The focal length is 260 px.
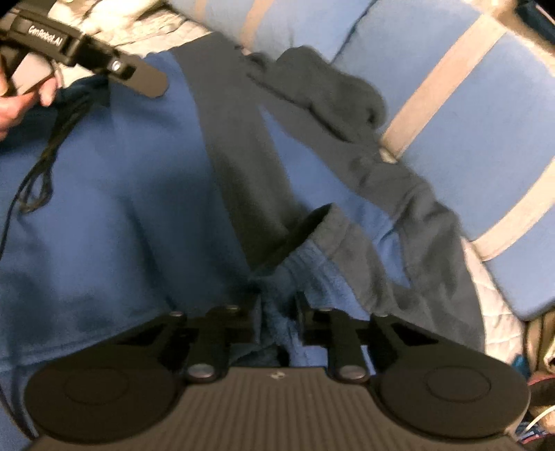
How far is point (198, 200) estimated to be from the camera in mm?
216

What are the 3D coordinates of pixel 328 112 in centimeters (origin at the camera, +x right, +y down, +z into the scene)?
(7.2, -17.1, 32.8)

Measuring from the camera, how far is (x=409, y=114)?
0.310 metres

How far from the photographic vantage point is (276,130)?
31.2 centimetres

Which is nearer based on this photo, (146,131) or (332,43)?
(146,131)

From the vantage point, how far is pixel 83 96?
0.774 feet

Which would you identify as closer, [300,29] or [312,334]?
[312,334]

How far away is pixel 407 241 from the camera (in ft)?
0.839

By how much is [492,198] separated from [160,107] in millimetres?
442

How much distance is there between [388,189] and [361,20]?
30.8cm

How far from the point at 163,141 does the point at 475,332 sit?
0.401 m

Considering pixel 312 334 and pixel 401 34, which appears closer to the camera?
pixel 312 334

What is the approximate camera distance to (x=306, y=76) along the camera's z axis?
342mm

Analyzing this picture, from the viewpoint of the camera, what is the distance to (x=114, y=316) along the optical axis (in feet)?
0.493

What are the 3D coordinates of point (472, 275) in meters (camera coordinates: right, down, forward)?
(0.270, 0.056, 0.278)

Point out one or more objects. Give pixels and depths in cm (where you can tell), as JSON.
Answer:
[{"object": "black cord", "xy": [38, 167]}, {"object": "jacket", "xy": [114, 194], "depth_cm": 19.7}]

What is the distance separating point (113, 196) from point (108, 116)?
122mm

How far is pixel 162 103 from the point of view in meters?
0.252
